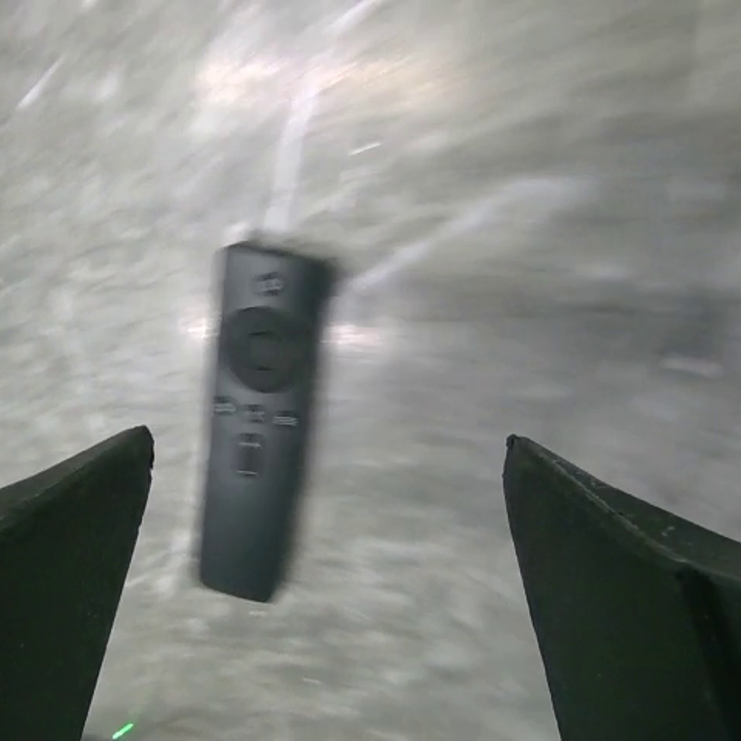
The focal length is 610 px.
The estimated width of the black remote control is 38 millimeters.
